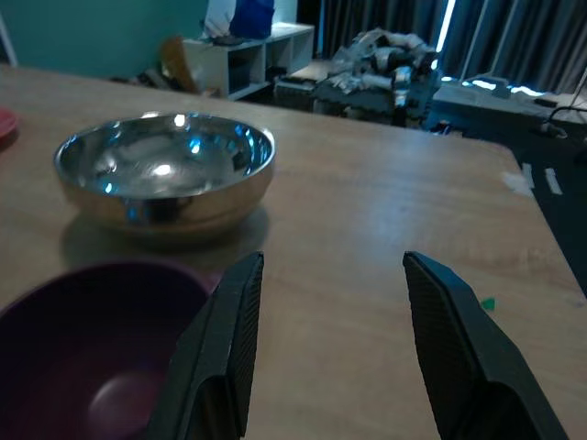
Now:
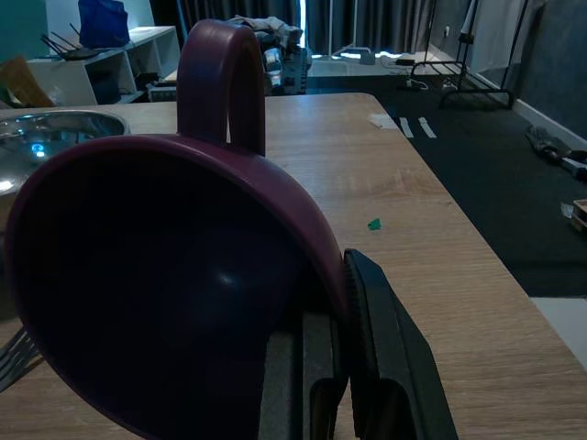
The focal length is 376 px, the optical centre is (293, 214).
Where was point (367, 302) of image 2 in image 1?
on the gripper
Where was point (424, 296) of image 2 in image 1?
hidden
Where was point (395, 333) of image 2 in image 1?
on the gripper
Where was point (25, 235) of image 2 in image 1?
on the gripper
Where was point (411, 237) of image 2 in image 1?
[527, 332]
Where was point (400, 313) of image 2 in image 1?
on the gripper
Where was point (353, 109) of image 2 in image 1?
[485, 162]
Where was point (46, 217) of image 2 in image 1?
on the gripper
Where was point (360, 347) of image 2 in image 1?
on the gripper
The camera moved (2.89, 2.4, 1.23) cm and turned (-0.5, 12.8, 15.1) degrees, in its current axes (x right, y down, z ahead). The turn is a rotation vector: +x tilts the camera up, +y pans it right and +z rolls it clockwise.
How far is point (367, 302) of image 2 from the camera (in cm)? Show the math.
Match in image 1: it moves with the camera, so can't triangulate
Depth ≈ 7.6 cm
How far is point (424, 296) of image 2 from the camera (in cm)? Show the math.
Match in image 1: hidden, so can't triangulate
Depth ≈ 21.9 cm
